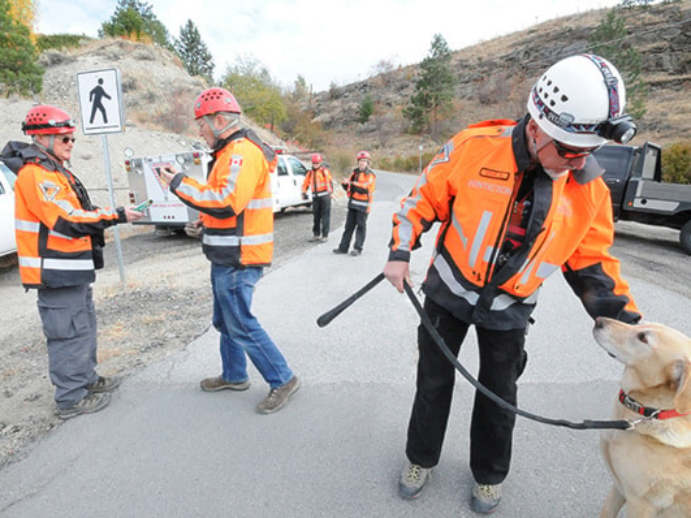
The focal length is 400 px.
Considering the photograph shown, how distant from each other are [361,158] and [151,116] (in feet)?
73.8

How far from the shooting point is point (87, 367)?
299 cm

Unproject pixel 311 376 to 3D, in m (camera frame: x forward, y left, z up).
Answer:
(3.42, 0.30, -1.02)

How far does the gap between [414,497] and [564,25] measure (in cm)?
7643

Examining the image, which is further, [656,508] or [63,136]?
[63,136]

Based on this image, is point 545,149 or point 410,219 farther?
point 410,219

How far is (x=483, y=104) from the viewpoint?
5379cm

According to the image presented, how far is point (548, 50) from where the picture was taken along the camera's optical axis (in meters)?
55.7

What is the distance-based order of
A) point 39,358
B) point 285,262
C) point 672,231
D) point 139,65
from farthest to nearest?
point 139,65, point 672,231, point 285,262, point 39,358

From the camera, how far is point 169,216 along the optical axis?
31.8ft

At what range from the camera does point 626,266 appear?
7.18 metres

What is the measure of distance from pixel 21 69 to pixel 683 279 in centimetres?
2976

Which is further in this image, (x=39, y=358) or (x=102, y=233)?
(x=39, y=358)

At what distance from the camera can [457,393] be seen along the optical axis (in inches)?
124

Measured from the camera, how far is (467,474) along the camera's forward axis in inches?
93.8

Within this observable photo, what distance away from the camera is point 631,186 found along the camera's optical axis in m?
8.70

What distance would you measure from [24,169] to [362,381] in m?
2.96

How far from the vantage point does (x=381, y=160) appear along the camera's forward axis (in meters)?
44.3

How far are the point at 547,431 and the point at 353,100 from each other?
7618 centimetres

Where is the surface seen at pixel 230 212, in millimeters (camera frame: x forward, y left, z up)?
(2547, 745, 299)

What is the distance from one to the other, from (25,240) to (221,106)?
66.9 inches

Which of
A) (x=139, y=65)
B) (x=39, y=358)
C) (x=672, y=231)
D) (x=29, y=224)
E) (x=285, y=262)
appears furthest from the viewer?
(x=139, y=65)

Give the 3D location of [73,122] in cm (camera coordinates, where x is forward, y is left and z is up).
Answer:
(298, 210, 105)
